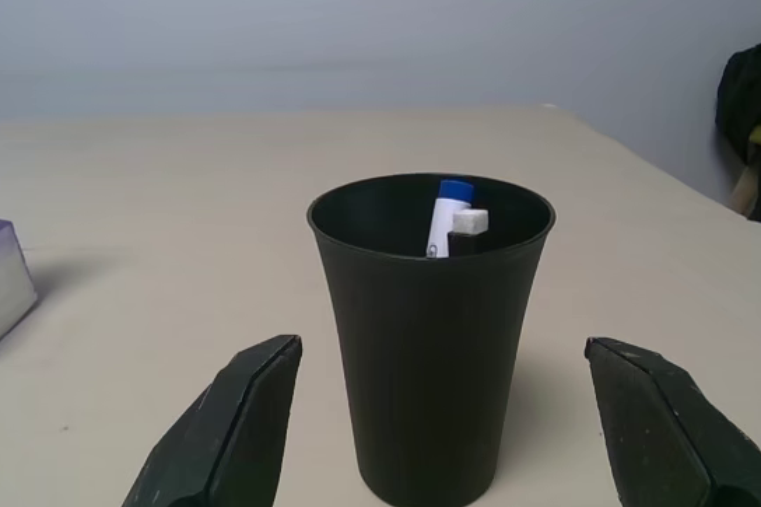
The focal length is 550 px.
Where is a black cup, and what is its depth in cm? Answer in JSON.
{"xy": [430, 353], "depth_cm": 17.9}
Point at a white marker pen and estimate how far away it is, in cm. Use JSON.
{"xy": [441, 216], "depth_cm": 21.8}
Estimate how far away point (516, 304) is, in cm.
19.4
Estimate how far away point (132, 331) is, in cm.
34.6
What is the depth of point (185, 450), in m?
0.09
